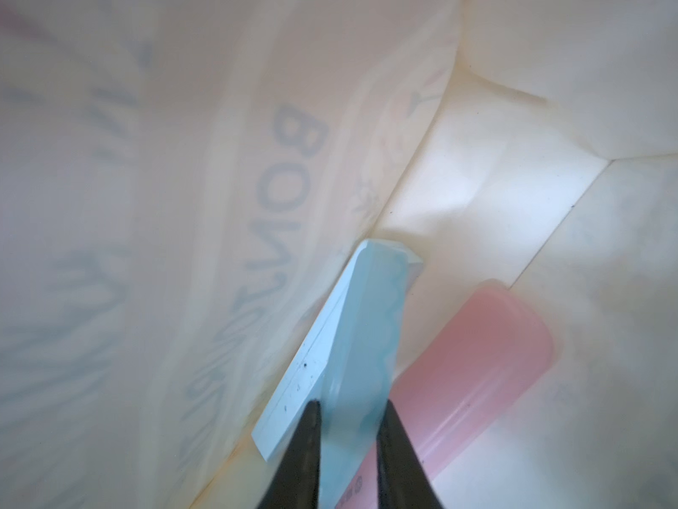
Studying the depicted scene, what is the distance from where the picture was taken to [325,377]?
0.086 metres

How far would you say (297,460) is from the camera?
0.228ft

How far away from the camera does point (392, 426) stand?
7.9 centimetres

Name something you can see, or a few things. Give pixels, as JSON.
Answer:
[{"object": "pink pencil case", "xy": [486, 352]}, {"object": "light blue pencil case", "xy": [362, 317]}]

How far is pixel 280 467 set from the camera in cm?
6.8
